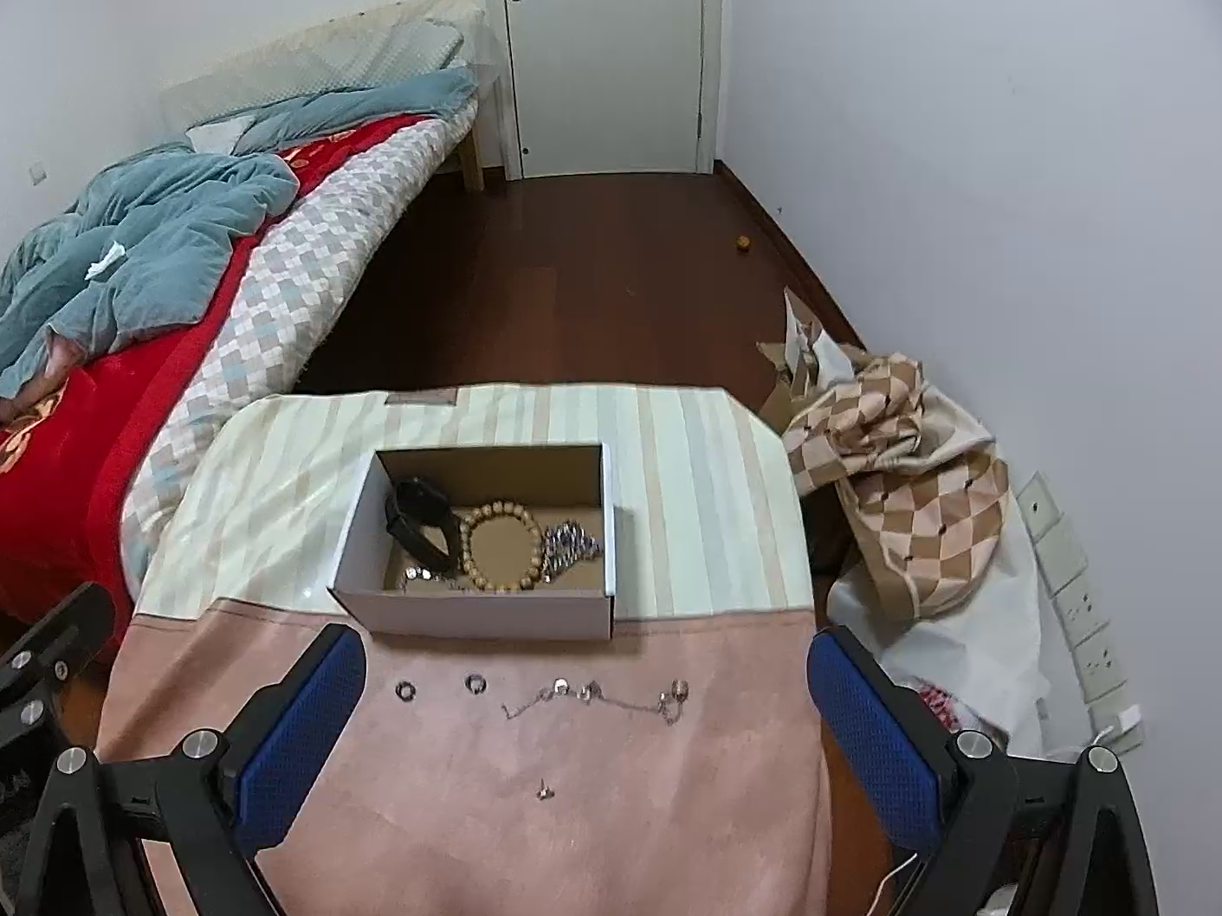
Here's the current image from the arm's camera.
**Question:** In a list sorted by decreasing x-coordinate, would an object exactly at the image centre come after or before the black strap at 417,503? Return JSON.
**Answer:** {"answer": "before"}

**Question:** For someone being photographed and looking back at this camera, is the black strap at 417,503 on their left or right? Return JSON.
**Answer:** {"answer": "right"}

